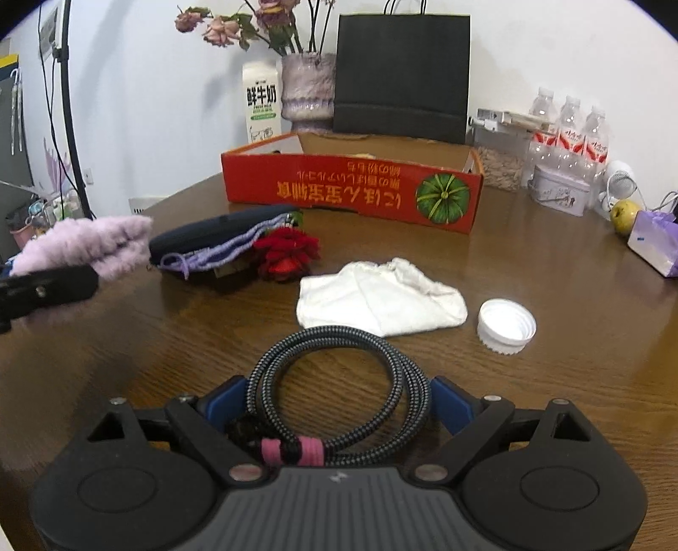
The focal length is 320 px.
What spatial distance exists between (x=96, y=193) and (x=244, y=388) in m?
1.639

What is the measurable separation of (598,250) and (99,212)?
6.078 feet

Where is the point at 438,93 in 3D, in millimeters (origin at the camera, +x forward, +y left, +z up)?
(441, -171, 370)

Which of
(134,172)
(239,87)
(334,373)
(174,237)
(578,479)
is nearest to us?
(578,479)

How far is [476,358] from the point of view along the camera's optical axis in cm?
18.2

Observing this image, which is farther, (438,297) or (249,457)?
(438,297)

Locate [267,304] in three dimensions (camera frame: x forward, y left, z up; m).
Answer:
(0.225, 0.053, 0.001)

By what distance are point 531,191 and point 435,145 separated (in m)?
0.204

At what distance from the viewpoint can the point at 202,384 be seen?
16.6 cm

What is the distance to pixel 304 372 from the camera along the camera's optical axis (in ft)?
0.569

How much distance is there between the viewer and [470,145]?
0.490 metres

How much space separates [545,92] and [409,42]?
0.280 metres

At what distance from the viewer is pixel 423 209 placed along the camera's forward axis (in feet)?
1.071

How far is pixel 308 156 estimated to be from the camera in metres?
0.331

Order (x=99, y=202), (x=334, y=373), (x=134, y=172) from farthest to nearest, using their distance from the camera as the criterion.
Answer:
(x=99, y=202) > (x=134, y=172) > (x=334, y=373)

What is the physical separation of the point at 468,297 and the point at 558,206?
1.297 feet

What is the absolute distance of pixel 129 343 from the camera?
0.191 m

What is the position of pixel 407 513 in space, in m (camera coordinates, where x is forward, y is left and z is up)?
(0.044, -0.011, -0.035)

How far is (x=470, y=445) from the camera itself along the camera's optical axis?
65 mm

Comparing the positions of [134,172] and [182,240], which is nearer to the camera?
[182,240]

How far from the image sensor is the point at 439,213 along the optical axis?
0.323 m

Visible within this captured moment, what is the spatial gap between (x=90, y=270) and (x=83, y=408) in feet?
0.296

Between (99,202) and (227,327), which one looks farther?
(99,202)
